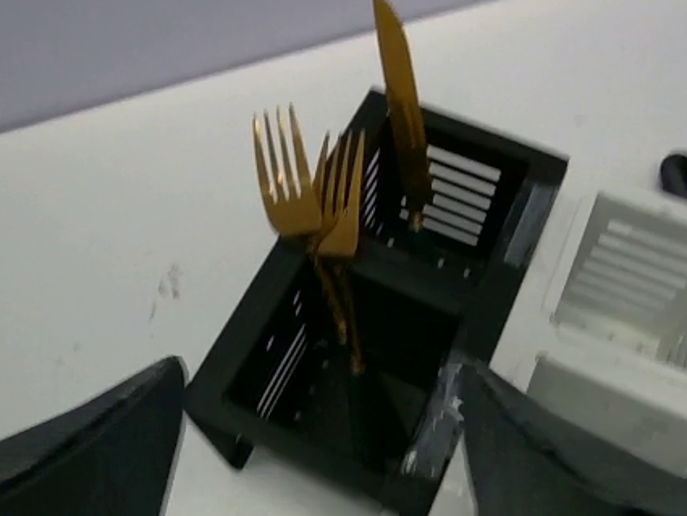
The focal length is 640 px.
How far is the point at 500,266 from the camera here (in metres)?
0.281

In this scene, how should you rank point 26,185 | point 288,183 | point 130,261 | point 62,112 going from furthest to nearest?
point 62,112
point 26,185
point 130,261
point 288,183

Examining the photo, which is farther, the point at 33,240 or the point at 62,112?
the point at 62,112

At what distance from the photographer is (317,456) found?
0.786 feet

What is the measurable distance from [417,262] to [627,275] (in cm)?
13.3

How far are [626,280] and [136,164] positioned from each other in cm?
34.5

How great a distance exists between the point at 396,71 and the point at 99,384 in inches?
10.15

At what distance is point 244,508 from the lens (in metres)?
0.353

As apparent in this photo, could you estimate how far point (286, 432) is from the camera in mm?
244

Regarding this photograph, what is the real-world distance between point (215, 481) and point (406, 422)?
4.58 inches

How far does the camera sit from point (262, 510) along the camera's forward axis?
35.2 centimetres

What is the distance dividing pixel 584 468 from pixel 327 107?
44.4 centimetres

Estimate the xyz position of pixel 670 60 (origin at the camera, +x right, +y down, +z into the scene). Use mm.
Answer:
(266, -160, 521)

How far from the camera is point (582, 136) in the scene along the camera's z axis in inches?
19.02

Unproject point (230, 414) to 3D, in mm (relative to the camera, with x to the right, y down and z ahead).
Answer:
(-45, 63, 248)

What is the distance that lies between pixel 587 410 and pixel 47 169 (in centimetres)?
40.6

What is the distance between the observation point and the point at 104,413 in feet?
0.346

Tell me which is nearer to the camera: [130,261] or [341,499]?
[341,499]

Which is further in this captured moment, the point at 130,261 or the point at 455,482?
the point at 130,261

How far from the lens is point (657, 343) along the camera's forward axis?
1.216 feet

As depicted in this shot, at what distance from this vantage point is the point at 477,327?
0.876 ft

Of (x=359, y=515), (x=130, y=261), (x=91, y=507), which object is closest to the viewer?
(x=91, y=507)

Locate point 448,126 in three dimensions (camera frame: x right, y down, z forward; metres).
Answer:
(0.053, -0.065, 0.321)
